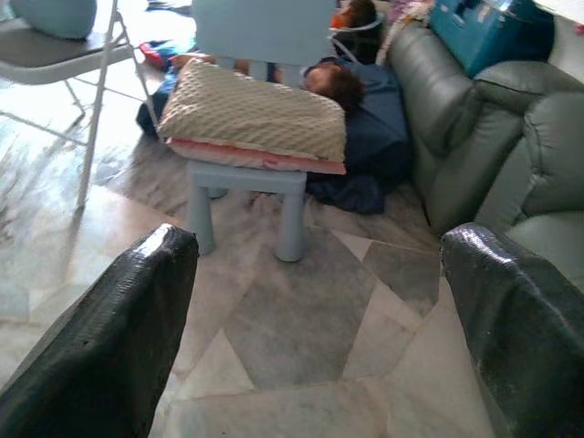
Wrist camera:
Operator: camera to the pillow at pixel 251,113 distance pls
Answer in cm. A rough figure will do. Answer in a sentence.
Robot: The pillow at pixel 251,113 lies at roughly 84 cm from the camera.
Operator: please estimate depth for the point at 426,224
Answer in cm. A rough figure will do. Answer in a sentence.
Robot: The point at 426,224 sits 122 cm from the camera.
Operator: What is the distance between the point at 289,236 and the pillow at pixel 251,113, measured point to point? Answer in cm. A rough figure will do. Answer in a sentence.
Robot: As the crow flies, the point at 289,236 to the pillow at pixel 251,113 is 33 cm.
